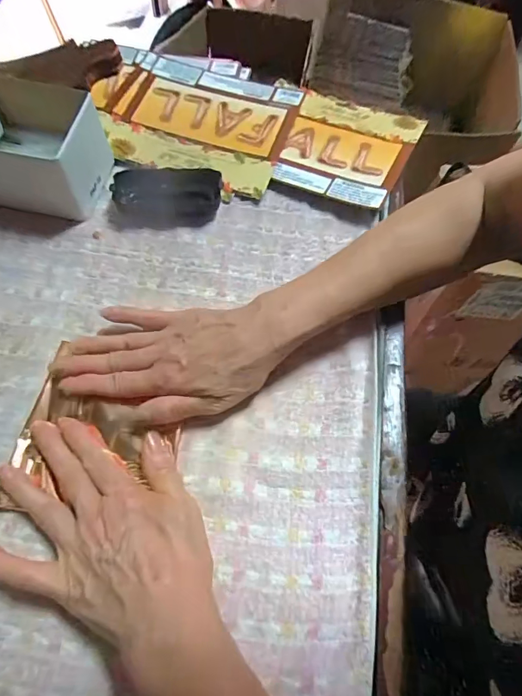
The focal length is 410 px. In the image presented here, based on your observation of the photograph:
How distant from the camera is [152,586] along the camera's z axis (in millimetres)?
243

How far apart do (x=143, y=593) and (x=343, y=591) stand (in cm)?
13.7

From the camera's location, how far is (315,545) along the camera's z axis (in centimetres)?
30.2

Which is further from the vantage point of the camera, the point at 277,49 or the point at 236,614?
the point at 277,49

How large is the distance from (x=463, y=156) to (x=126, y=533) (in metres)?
1.034

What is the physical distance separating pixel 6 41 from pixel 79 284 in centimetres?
148.1

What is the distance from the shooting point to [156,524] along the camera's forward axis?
0.885 feet

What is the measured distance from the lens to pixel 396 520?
0.302 m

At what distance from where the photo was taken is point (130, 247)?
0.415m

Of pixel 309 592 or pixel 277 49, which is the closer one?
pixel 309 592

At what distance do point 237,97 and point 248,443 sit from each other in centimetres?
40.5

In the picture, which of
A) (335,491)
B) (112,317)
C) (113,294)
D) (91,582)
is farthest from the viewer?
(113,294)

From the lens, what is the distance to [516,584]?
8.10 inches

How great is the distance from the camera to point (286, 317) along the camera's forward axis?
12.55 inches

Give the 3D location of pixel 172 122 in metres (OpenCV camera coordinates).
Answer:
(-0.102, -0.257, 0.471)

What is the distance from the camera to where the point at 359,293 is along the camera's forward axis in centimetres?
31.8

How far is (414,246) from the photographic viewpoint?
31.7cm

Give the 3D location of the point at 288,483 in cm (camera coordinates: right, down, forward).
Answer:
(2.1, 10.6, 32.2)

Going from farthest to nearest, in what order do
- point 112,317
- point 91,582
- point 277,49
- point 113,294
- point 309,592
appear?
point 277,49, point 113,294, point 112,317, point 309,592, point 91,582

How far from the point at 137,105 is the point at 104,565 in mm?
468

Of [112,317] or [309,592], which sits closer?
[309,592]

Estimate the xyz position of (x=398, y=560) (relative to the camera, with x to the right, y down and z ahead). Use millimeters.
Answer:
(96, 149, 289)

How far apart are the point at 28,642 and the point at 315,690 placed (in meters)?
0.191
